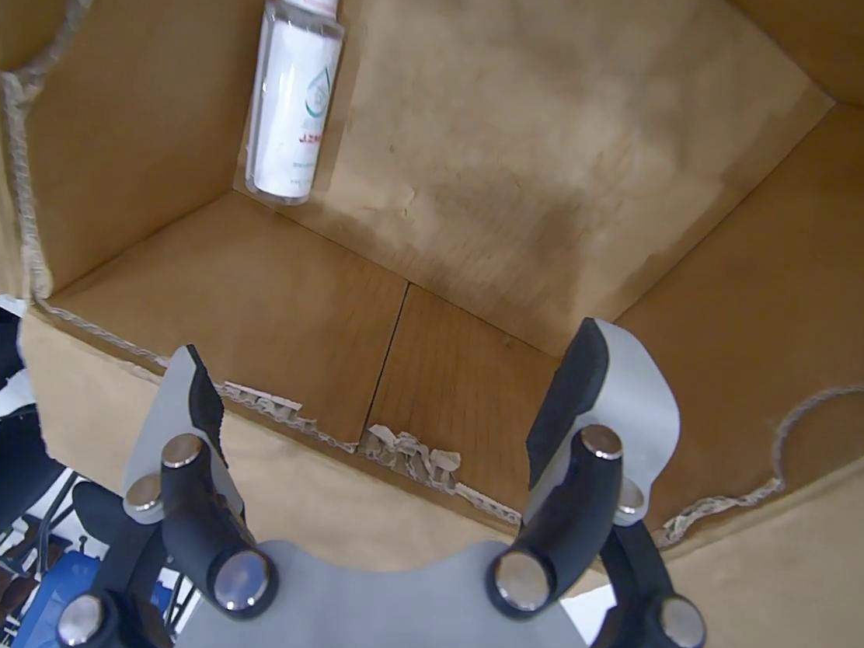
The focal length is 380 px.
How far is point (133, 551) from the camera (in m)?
0.07
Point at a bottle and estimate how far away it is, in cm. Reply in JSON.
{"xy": [294, 100], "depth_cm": 19.5}
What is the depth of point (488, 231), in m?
0.25
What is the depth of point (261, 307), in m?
0.20
